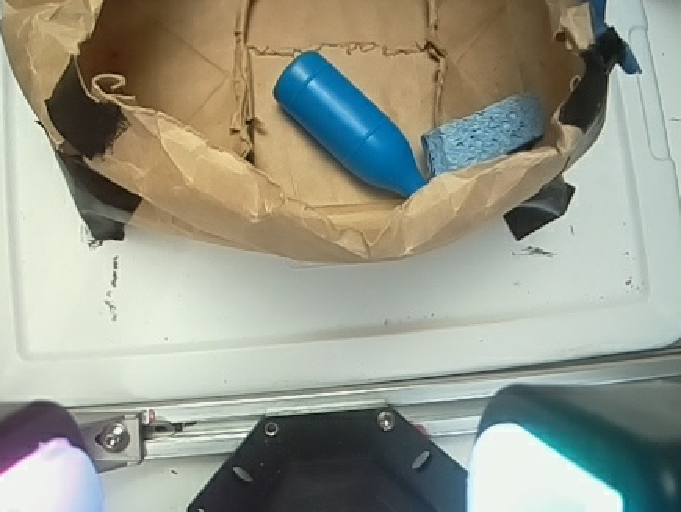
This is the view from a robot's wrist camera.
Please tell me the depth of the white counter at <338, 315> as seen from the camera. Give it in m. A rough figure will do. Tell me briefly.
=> From where the picture was taken, the white counter at <338, 315> is about 0.30 m away.
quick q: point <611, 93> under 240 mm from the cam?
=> Nope
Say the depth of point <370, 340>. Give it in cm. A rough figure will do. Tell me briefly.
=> The z-distance from the camera to point <370, 340> is 30 cm.
